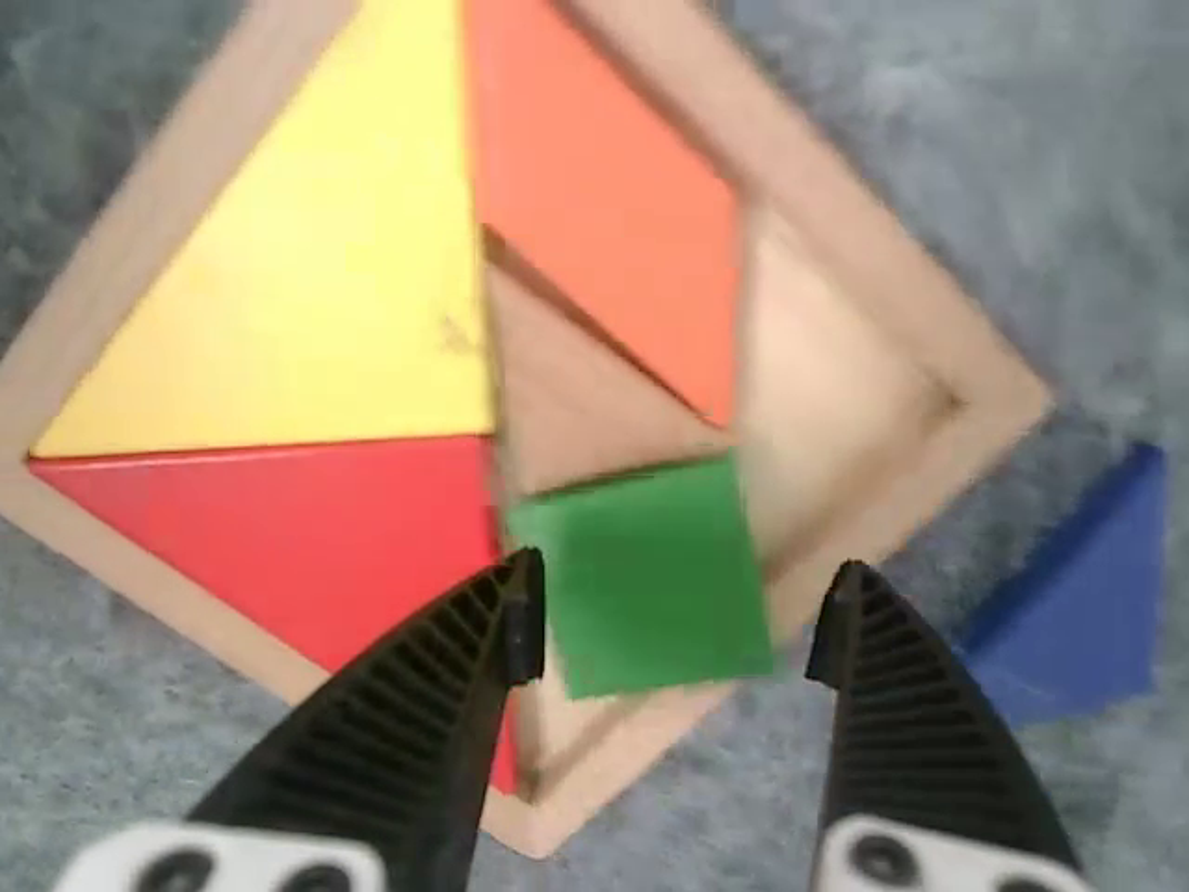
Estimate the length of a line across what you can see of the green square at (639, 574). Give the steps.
True size ≈ 4.0 cm
Edge pixels: (617, 475), (665, 687)
Size in the image = √((665 - 617)² + (687 - 475)²) = 217 px
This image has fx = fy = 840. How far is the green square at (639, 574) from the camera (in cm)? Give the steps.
Distance from the camera = focal length × true size / size in the image = 840 × 4.0 / 217 = 15.5 cm
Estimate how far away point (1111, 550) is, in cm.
15.4
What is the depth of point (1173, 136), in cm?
13.8
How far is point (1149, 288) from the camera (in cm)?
14.4
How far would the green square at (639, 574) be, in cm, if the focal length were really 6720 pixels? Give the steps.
Distance from the camera = focal length × true size / size in the image = 6720 × 4.0 / 217 = 123.9 cm
